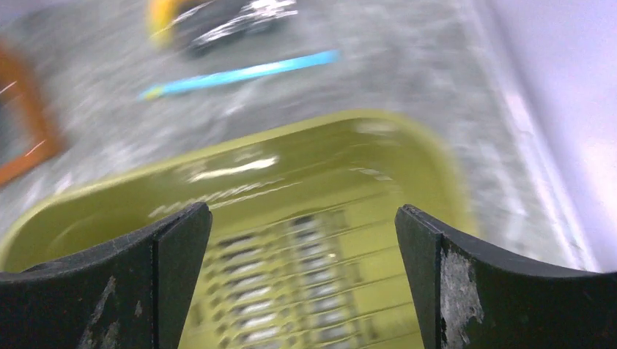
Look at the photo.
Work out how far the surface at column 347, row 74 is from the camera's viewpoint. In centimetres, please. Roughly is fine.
44

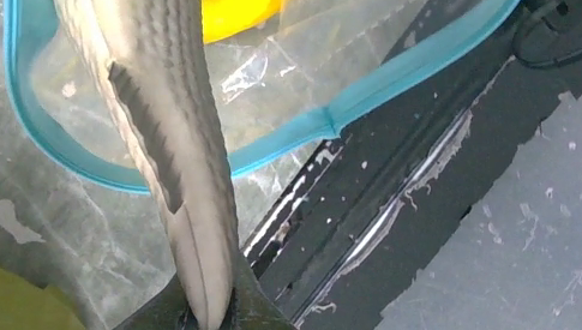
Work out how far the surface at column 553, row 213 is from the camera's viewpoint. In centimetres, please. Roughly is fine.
38

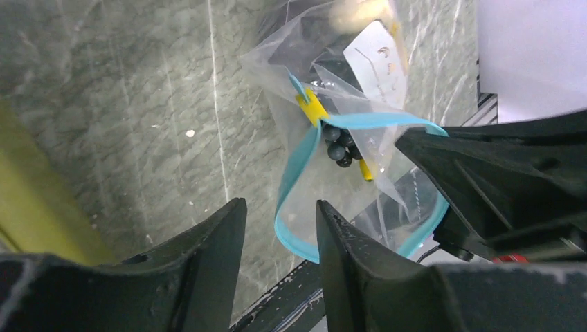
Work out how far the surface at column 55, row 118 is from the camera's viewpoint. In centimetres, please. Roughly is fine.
22

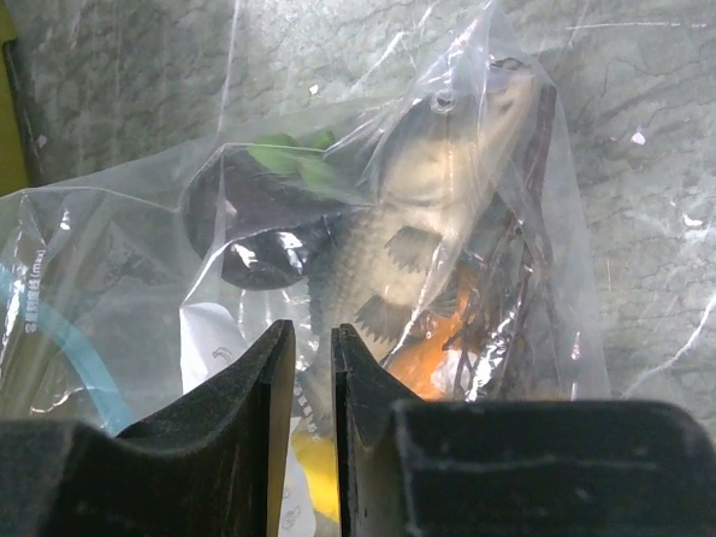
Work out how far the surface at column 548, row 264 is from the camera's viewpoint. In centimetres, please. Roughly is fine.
21

